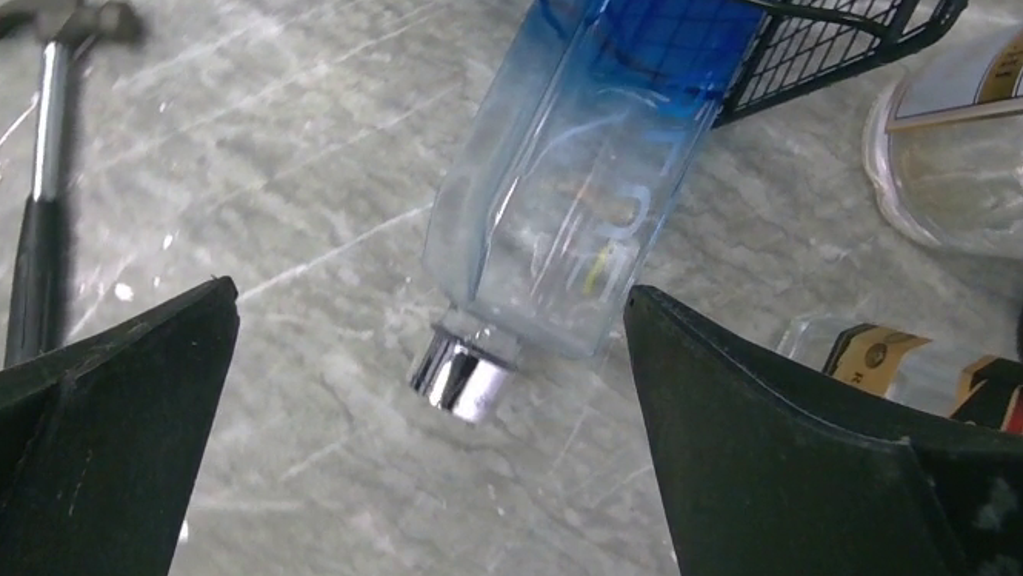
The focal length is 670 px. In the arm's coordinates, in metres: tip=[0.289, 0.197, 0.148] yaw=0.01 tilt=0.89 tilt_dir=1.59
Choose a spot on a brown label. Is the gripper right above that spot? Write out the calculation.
Brown label: pixel (869, 350)
Spot straight below the gripper: (448, 257)
Gap right in the picture: about 0.147 m
Gap up in the picture: about -0.029 m
Picture right, in the arm's axes = (cos(yaw), sin(yaw)) = (cos(0.01), sin(0.01)) = (1.000, 0.010)
Picture up, in the arm's axes = (-sin(yaw), cos(yaw)) = (-0.010, 1.000)
Move = gap right * picture right + gap up * picture up = 0.147 * (1.000, 0.010) + (-0.029) * (-0.010, 1.000) = (0.147, -0.028) m
New position = tip + move = (0.289, 0.197) + (0.147, -0.028) = (0.436, 0.169) m
Length of the move = sqrt(0.147^2 + (-0.028)^2) = 0.150 m
Lined up (within 0.02 m)? 0.150 >= 0.02, so no
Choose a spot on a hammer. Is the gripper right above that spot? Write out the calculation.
Hammer: pixel (68, 20)
Spot straight below the gripper: (448, 257)
Gap right in the picture: about -0.156 m
Gap up in the picture: about 0.099 m
Picture right, in the arm's axes = (cos(yaw), sin(yaw)) = (cos(0.01), sin(0.01)) = (1.000, 0.010)
Picture up, in the arm's axes = (-sin(yaw), cos(yaw)) = (-0.010, 1.000)
Move = gap right * picture right + gap up * picture up = -0.156 * (1.000, 0.010) + 0.099 * (-0.010, 1.000) = (-0.157, 0.097) m
New position = tip + move = (0.289, 0.197) + (-0.157, 0.097) = (0.132, 0.294) m
Length of the move = sqrt((-0.157)^2 + 0.097^2) = 0.185 m
Lined up (within 0.02 m)? 0.185 >= 0.02, so no
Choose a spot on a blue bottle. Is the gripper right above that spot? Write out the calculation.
Blue bottle: pixel (639, 31)
Spot straight below the gripper: (448, 257)
Gap right in the picture: about 0.072 m
Gap up in the picture: about 0.086 m
Picture right, in the arm's axes = (cos(yaw), sin(yaw)) = (cos(0.01), sin(0.01)) = (1.000, 0.010)
Picture up, in the arm's axes = (-sin(yaw), cos(yaw)) = (-0.010, 1.000)
Move = gap right * picture right + gap up * picture up = 0.072 * (1.000, 0.010) + 0.086 * (-0.010, 1.000) = (0.071, 0.087) m
New position = tip + move = (0.289, 0.197) + (0.071, 0.087) = (0.360, 0.284) m
Length of the move = sqrt(0.071^2 + 0.087^2) = 0.112 m
Lined up (within 0.02 m)? 0.112 >= 0.02, so no
